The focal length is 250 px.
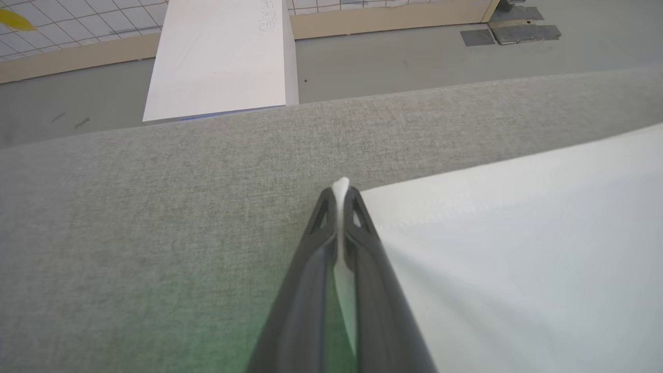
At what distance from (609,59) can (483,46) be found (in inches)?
9.69

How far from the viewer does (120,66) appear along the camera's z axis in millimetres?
526

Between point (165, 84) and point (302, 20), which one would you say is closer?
point (165, 84)

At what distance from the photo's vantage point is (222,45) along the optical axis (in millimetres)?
353

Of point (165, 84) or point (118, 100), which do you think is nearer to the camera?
point (165, 84)

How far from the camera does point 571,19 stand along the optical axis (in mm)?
496

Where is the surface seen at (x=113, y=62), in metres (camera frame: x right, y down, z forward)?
(-0.471, -0.251, 0.540)

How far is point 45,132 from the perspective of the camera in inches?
19.29

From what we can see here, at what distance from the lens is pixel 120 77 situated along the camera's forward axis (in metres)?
0.52

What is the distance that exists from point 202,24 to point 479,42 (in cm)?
49.8

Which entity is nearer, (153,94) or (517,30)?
(153,94)

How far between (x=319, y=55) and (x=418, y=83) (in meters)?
0.20

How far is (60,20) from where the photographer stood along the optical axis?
18.15 inches

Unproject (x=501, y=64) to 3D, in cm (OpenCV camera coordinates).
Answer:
(32.8, -21.4, 47.5)

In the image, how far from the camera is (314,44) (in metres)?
0.52

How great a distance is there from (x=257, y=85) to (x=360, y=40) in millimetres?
289

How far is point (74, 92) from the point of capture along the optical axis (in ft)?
1.69

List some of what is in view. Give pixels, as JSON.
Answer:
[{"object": "grey table", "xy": [130, 217]}]
